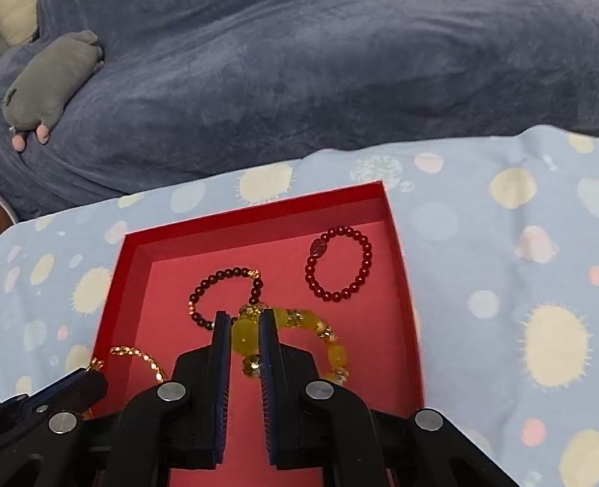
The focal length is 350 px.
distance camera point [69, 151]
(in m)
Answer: 0.819 m
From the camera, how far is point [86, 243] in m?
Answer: 0.401 m
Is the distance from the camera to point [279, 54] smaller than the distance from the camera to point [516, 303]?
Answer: no
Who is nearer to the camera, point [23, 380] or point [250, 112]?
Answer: point [23, 380]
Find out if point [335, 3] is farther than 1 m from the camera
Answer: no
